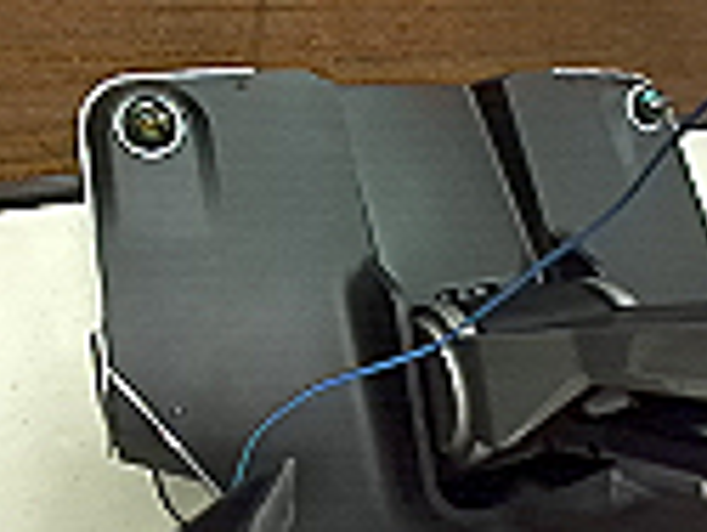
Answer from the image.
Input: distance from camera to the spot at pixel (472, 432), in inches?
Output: About 14.1 in from the camera.
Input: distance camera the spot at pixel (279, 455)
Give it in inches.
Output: 15.2 in.
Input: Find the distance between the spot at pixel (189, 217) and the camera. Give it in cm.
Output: Roughly 42.5 cm.
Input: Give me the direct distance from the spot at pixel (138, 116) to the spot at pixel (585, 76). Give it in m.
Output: Estimated: 0.495 m.
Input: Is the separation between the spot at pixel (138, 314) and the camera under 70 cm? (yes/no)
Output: Yes
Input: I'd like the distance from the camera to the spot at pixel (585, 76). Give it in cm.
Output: The spot at pixel (585, 76) sits about 60.2 cm away.
